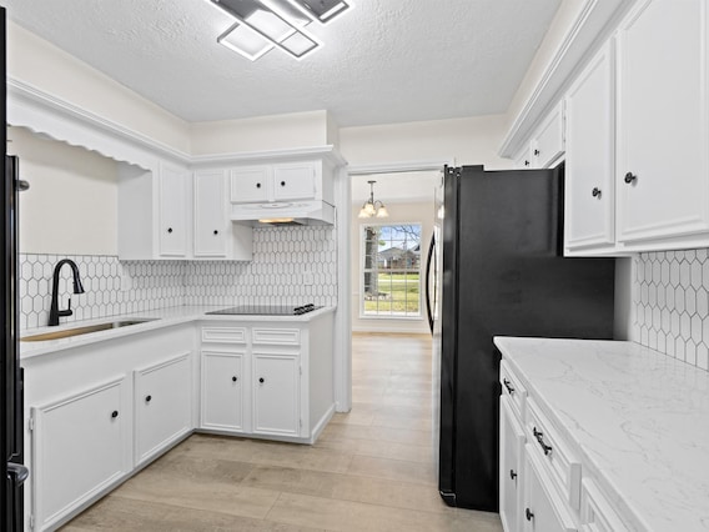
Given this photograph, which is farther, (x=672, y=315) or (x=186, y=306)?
(x=186, y=306)

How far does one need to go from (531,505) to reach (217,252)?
2.81 m

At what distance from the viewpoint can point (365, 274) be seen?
7.18 metres

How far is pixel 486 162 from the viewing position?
3189 mm

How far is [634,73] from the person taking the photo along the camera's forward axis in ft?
3.89

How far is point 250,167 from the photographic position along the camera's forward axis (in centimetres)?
313

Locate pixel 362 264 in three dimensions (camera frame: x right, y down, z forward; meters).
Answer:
(0.16, -0.04, 7.16)

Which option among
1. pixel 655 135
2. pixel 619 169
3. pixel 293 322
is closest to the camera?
pixel 655 135

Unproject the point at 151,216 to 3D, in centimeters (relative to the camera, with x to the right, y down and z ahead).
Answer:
(-154, -38, 292)

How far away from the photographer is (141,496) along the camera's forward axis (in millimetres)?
2153

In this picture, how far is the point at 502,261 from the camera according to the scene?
1856 millimetres

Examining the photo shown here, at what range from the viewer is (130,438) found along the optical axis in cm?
228

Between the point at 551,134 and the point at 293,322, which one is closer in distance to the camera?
the point at 551,134

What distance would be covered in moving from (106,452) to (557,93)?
3121 mm

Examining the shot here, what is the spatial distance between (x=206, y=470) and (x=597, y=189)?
105 inches

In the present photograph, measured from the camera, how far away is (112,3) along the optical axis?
1.92 meters

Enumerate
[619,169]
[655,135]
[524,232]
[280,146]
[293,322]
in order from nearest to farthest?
[655,135] → [619,169] → [524,232] → [293,322] → [280,146]

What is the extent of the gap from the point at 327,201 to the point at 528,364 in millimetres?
2199

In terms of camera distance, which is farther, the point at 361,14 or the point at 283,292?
the point at 283,292

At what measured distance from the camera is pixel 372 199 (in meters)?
5.82

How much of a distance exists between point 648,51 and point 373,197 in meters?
5.27

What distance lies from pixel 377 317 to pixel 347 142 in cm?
420

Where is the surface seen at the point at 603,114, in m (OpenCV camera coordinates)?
(0.96, -0.58, 1.39)
